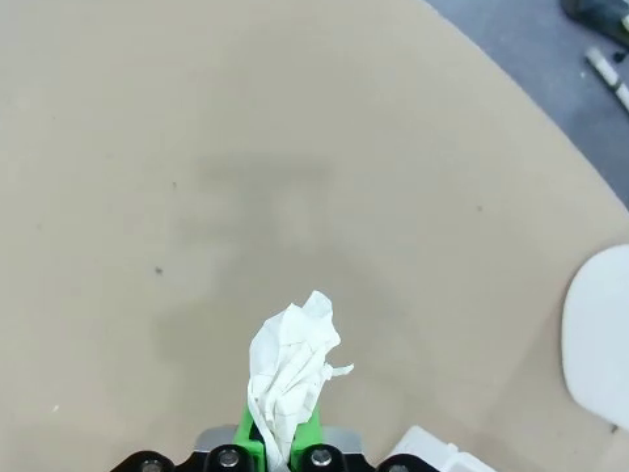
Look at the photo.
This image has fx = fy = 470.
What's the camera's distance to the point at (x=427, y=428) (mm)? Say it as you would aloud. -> three hundred four millimetres
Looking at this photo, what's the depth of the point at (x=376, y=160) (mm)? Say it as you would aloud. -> two hundred ninety-eight millimetres
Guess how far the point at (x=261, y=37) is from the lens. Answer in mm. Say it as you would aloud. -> two hundred eighty-five millimetres
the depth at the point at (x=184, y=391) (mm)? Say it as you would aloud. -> two hundred seventy-seven millimetres
